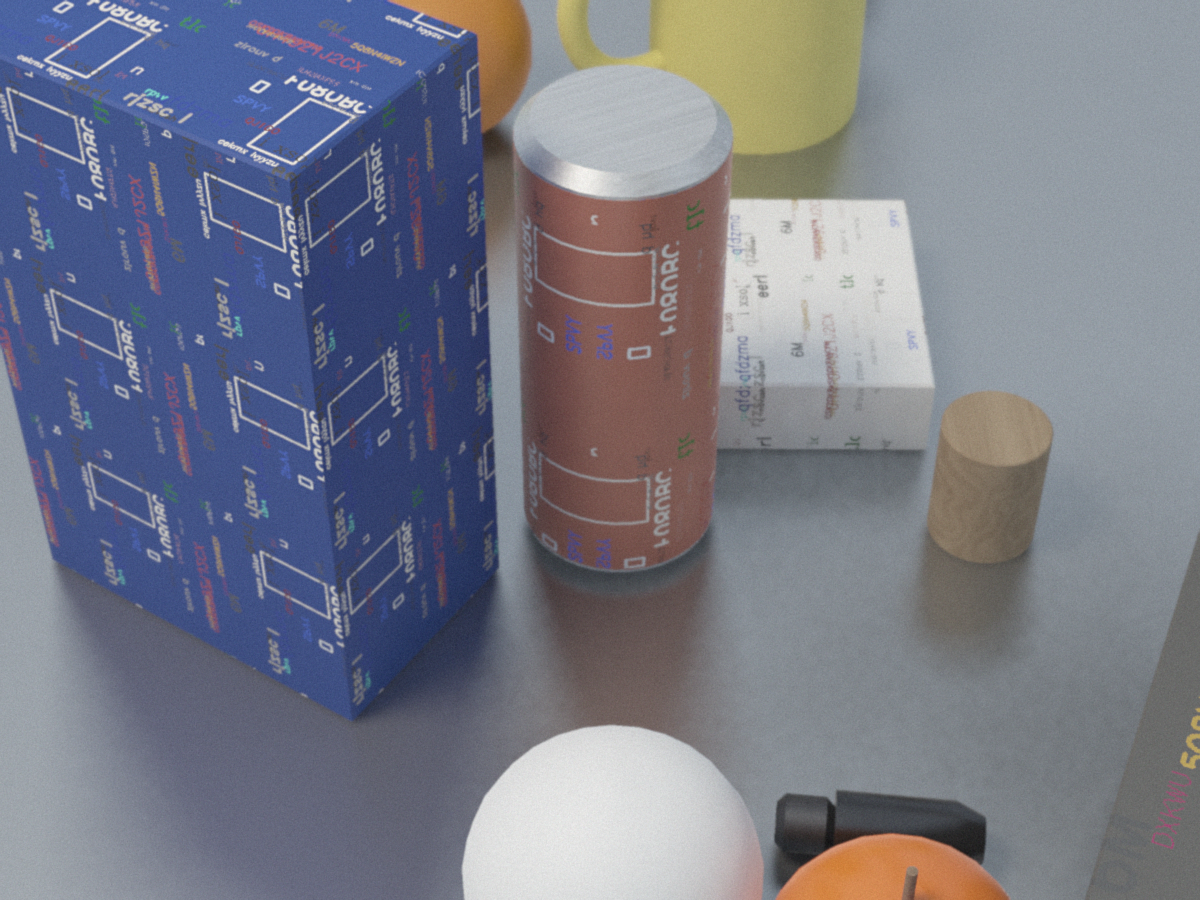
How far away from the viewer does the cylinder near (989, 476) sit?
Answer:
58.1 cm
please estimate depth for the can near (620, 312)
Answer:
53.3 cm
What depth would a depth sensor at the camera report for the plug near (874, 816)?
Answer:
51.9 cm
